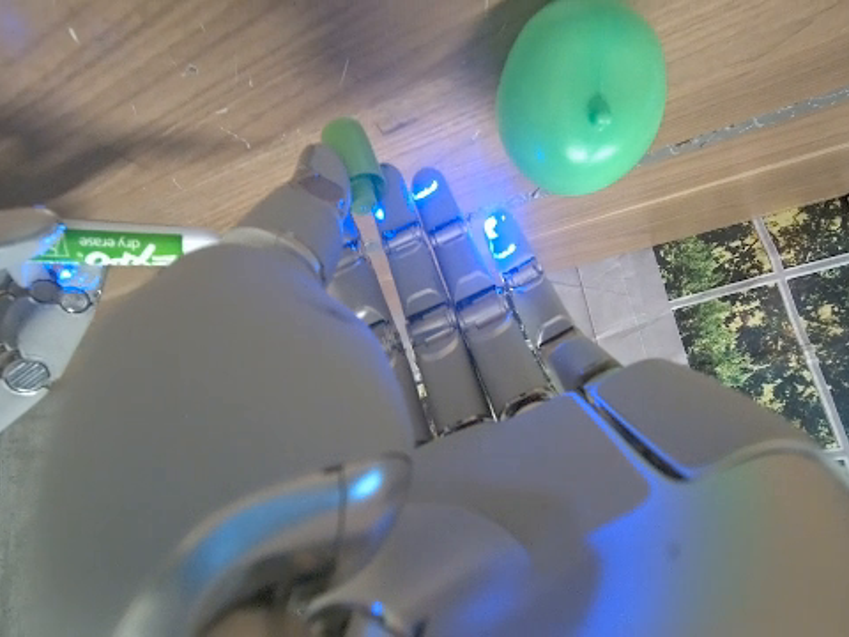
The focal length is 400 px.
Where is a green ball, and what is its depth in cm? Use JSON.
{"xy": [582, 96], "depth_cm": 14.9}
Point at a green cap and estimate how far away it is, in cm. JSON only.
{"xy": [354, 156], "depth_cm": 12.8}
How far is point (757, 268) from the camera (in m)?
0.496
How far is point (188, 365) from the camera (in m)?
0.052
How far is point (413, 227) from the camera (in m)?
0.132
